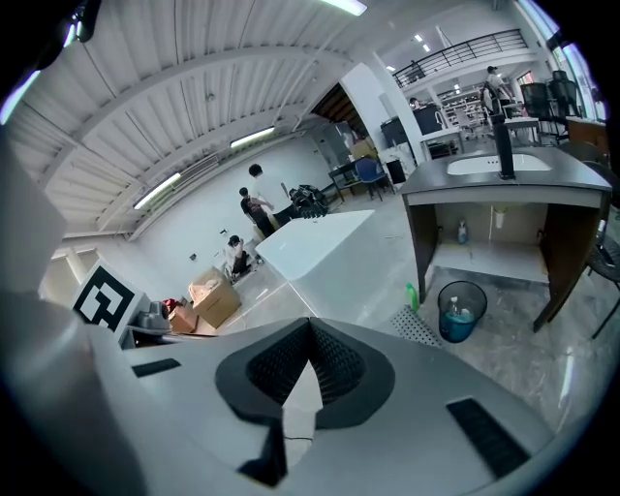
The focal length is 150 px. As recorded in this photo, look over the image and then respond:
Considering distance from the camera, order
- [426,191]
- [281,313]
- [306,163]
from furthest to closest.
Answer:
[306,163], [281,313], [426,191]

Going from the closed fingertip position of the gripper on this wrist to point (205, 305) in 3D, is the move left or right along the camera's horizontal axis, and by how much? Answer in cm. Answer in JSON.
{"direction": "left", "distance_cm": 142.4}

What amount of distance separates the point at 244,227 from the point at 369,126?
159.21 inches

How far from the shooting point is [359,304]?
100.1 cm

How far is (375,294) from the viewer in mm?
1062

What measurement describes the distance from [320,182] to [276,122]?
247.9 cm

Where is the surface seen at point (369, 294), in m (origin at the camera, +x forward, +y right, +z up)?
(1.035, 0.475, -0.351)

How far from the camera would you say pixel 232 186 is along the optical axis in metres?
3.74

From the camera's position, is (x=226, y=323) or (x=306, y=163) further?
(x=306, y=163)

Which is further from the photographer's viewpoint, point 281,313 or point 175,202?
point 175,202

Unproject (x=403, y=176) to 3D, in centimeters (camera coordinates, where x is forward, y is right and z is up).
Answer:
(215.1, 169.7, 126.9)

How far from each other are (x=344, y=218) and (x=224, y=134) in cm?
309.5

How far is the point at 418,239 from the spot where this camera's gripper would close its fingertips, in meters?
0.73

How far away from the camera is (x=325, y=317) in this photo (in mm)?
910

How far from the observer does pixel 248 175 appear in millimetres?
3883

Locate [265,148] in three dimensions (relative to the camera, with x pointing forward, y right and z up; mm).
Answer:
(3888, -1256, 3069)

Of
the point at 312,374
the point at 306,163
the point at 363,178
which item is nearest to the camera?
the point at 312,374

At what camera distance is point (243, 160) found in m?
3.72

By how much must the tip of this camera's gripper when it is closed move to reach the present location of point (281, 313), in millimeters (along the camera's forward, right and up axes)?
(1361, -264, -633)

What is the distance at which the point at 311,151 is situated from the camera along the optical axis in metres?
4.67

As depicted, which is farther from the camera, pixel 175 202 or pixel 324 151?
pixel 324 151

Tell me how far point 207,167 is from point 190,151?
99.5cm

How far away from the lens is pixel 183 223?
324.4 cm

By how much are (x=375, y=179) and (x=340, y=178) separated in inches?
75.09

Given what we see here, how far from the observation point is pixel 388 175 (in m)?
2.35

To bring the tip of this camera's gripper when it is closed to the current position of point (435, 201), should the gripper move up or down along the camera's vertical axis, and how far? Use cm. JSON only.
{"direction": "up", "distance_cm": 22.3}

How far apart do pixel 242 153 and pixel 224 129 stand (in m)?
1.32
